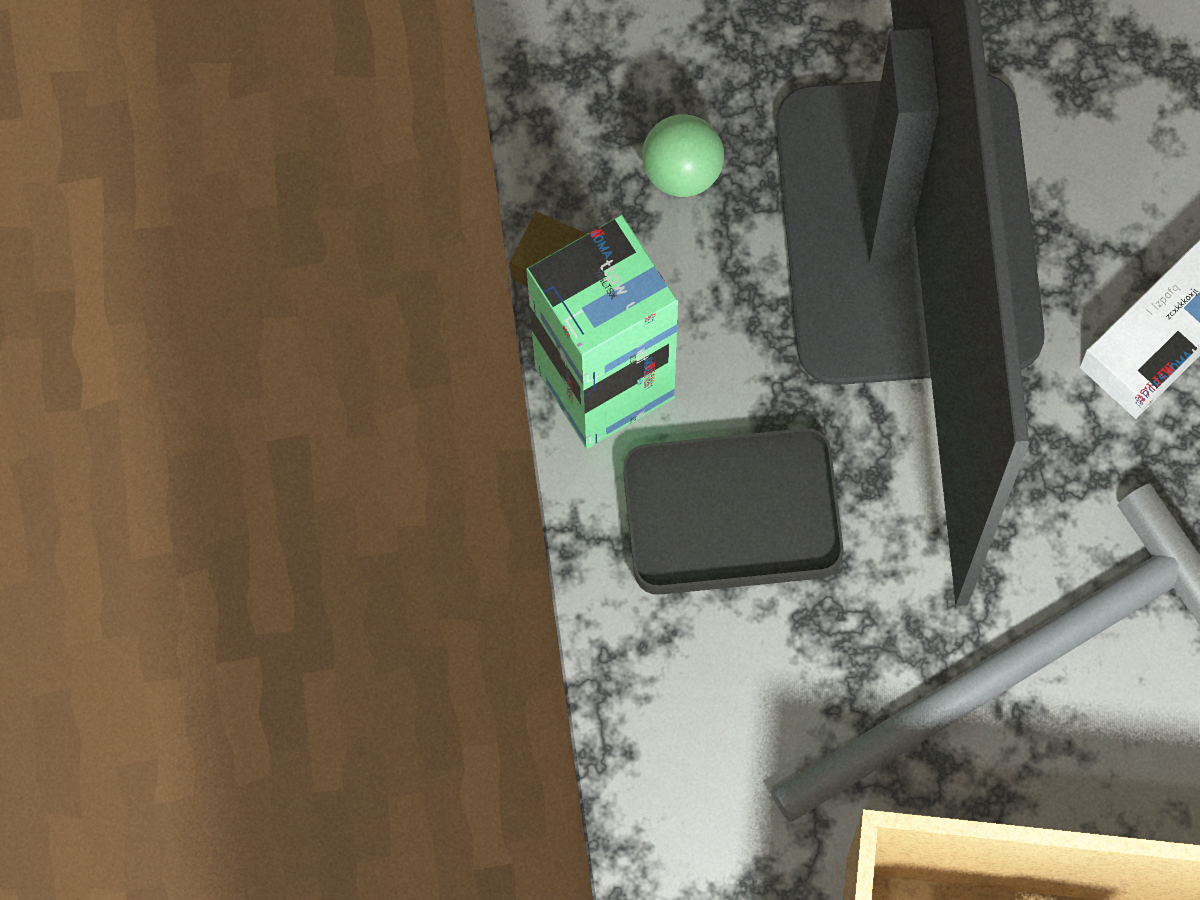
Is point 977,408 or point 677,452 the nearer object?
point 977,408

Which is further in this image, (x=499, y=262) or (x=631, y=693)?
(x=499, y=262)

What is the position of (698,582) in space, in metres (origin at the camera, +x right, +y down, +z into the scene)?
(0.066, 0.089, 2.255)

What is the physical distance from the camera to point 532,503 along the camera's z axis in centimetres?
311.6

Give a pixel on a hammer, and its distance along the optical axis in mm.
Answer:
[1013,659], 2229 mm

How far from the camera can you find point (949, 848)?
209.2 cm

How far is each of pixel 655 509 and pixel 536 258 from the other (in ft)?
0.626

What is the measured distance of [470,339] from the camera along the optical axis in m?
3.164

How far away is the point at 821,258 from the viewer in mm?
2330

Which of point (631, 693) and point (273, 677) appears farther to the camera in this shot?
point (273, 677)

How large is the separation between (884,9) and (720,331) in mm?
269

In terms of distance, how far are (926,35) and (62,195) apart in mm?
1333

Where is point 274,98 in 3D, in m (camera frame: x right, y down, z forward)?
(-0.313, -0.338, 3.237)

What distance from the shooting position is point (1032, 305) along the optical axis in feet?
7.605

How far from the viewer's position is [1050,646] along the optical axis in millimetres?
2232

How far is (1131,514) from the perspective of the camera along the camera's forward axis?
7.424 feet

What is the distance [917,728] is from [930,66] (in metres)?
0.442

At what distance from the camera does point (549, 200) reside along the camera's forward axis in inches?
92.71

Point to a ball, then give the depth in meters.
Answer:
(683, 155), 2.305 meters
